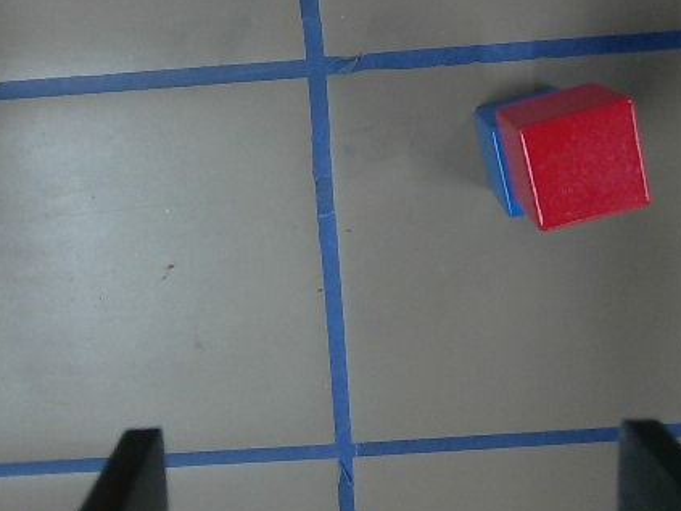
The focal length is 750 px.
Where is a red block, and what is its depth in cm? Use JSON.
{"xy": [573, 153], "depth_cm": 32.5}
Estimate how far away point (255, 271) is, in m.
0.436
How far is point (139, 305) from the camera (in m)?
0.442
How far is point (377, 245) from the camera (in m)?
0.431
